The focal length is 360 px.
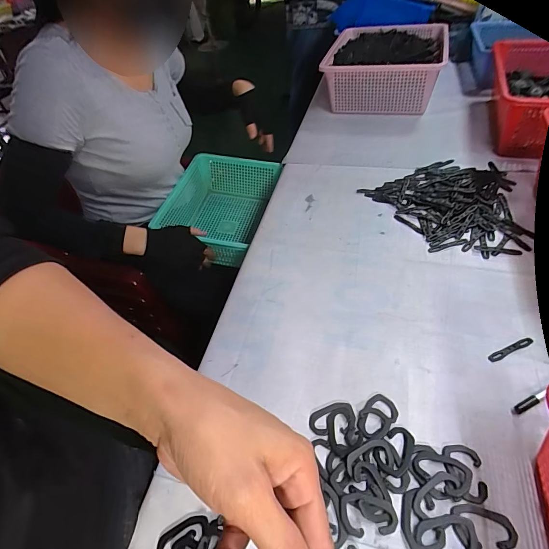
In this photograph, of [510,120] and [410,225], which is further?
[510,120]

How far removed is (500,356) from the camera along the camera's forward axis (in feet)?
1.451

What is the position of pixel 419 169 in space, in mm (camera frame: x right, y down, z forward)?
(317, -228, 773)

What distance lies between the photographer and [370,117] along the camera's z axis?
1.017m

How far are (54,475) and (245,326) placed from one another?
0.276 metres

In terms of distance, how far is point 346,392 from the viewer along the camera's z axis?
0.431 m

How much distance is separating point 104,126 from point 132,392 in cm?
56.0

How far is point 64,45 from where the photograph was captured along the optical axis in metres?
0.526

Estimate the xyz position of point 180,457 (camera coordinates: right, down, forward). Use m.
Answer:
(-0.043, 0.083, 0.162)

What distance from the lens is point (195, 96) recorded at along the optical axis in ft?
2.726

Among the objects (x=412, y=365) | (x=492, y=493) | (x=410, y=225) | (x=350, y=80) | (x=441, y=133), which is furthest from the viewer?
(x=350, y=80)

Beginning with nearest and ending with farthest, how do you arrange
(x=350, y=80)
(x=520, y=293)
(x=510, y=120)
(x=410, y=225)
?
(x=520, y=293) → (x=410, y=225) → (x=510, y=120) → (x=350, y=80)

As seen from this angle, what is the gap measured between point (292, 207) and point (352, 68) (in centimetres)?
49.9

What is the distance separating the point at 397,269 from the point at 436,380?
0.603ft

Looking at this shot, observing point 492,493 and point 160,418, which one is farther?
point 492,493

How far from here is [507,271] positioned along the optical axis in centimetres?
54.7

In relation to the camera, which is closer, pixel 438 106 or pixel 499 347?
pixel 499 347

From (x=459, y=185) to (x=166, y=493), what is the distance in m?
0.710

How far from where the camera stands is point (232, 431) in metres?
0.167

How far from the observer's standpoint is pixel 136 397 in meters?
0.184

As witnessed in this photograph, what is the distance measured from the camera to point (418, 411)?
409 mm

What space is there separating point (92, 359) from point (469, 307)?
1.586 ft

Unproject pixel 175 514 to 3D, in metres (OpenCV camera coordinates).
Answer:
(-0.100, 0.245, 0.361)
